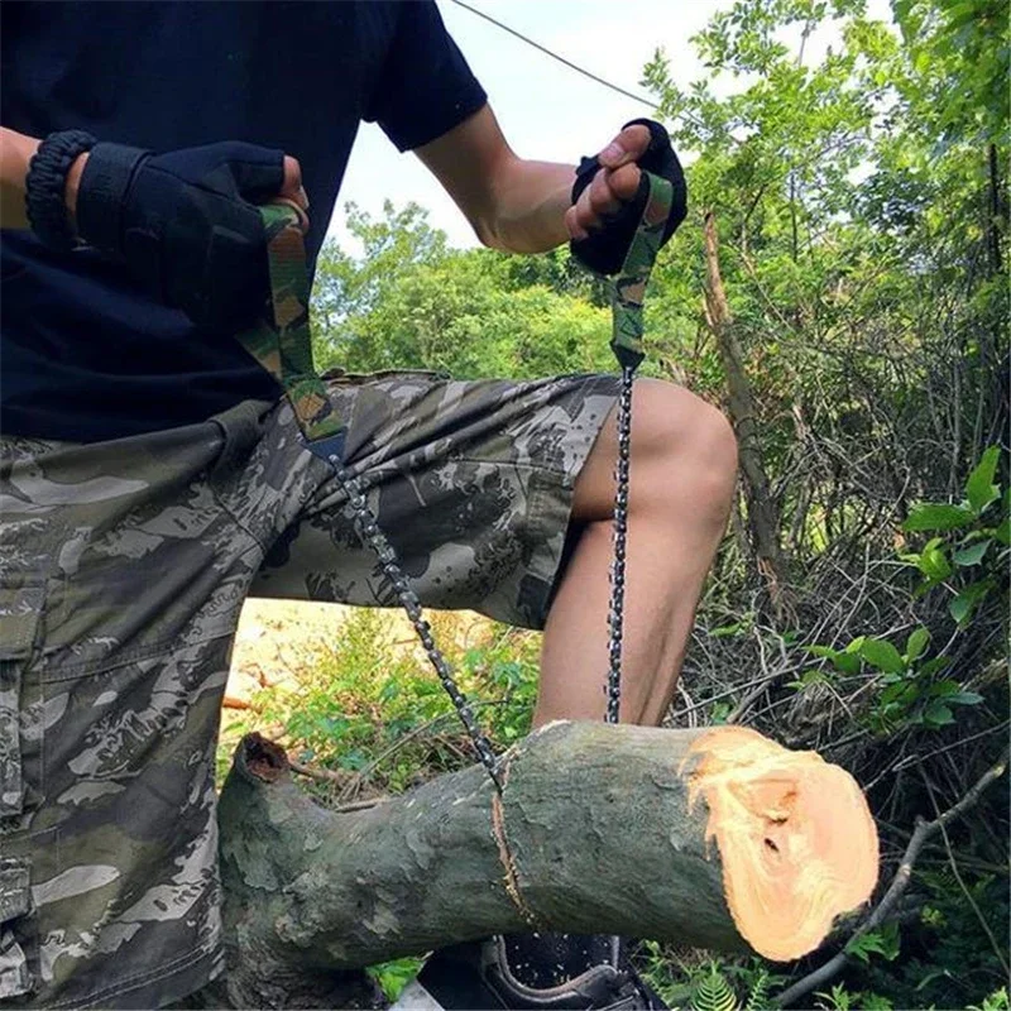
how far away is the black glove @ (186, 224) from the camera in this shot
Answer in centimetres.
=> 122.8 centimetres
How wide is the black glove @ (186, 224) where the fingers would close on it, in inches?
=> 4.6 inches
